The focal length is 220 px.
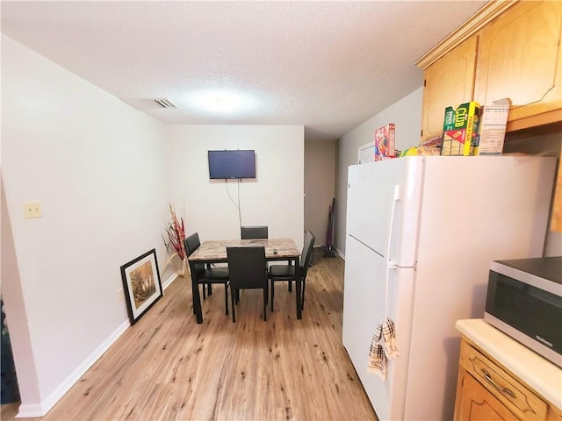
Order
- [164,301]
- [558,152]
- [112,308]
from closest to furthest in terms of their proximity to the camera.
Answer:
[558,152] < [112,308] < [164,301]

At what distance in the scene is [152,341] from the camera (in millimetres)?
2180

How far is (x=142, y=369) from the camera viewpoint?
1.85 m

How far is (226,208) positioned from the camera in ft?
12.2

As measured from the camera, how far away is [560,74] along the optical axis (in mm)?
920

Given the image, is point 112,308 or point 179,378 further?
point 112,308

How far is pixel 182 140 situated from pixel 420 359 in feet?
12.5

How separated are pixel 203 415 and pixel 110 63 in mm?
2595

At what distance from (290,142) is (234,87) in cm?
165

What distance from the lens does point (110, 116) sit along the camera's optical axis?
7.41 feet

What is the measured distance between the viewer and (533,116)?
3.36ft

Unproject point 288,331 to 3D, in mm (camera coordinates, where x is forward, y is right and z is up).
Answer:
(2293, 77, -1254)

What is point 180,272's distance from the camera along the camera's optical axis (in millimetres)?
3631

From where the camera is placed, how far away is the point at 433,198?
1.11 m

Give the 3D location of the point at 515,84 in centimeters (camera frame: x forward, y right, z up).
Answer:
(108, 114, 61)

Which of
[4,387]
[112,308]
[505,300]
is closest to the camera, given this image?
[505,300]

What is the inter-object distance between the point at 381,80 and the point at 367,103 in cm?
60

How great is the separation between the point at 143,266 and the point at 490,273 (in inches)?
123

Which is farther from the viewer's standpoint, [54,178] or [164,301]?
[164,301]

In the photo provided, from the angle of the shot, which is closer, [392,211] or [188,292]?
[392,211]

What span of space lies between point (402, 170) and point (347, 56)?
103 cm

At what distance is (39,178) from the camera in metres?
1.52

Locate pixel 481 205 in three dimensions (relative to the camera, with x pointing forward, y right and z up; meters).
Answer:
(1.14, 1.03, 0.02)
